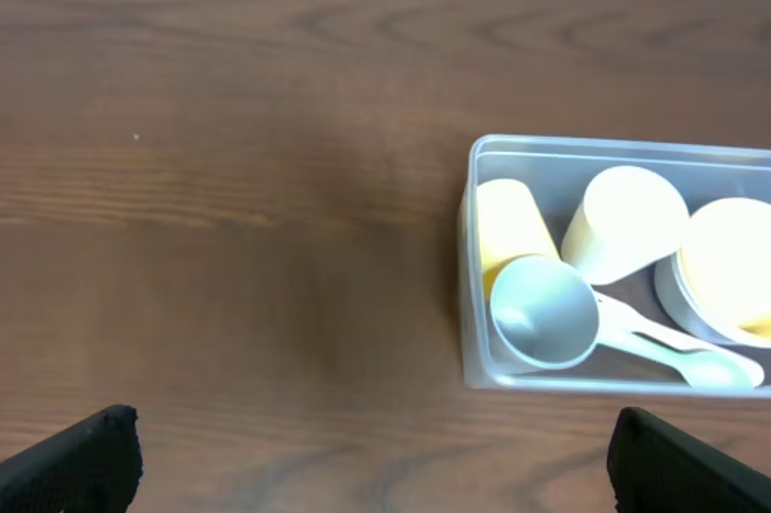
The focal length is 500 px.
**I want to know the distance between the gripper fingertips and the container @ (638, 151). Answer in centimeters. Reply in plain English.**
That's about 36.3 centimeters.

